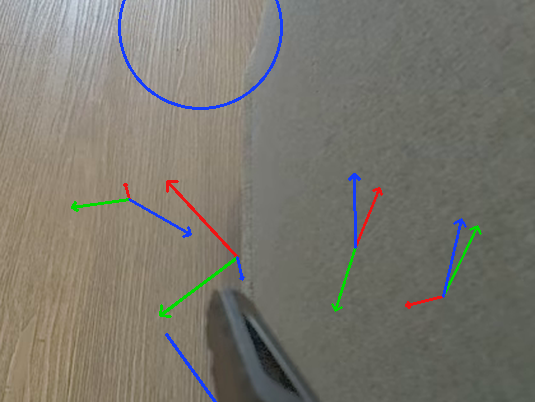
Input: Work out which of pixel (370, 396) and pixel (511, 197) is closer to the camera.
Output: Going with pixel (511, 197).
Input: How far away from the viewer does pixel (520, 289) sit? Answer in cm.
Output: 15.6 cm or so.
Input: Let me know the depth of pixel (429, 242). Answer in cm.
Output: Close to 18.8 cm.
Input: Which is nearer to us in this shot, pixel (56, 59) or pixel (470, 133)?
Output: Pixel (470, 133) sits closer.
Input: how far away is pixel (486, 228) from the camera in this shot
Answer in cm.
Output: I'd estimate 17.1 cm.
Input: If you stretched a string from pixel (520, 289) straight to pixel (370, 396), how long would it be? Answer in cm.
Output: Somewhere around 5.7 cm.
